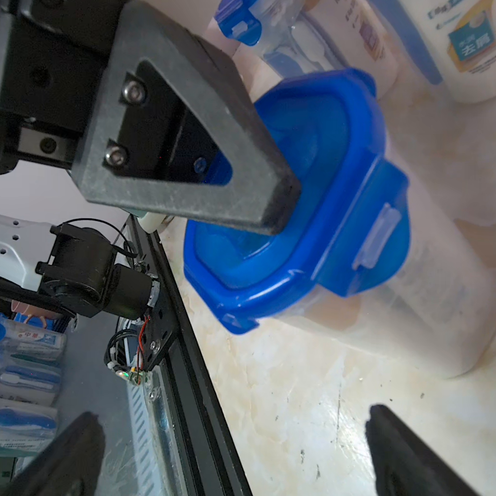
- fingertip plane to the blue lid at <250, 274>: 0.9 in
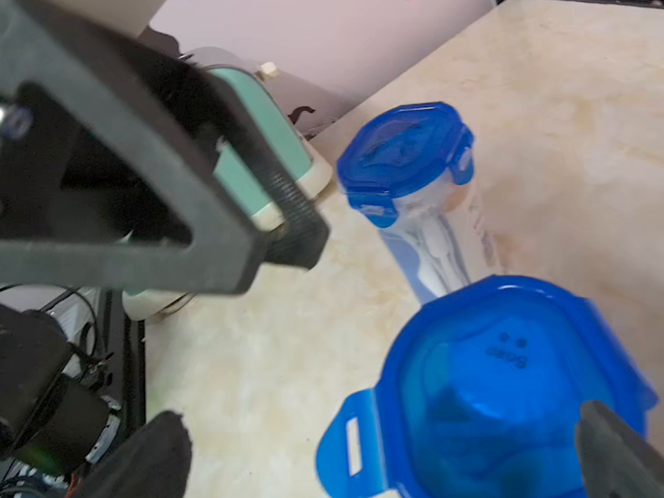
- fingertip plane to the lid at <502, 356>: 2.0 in
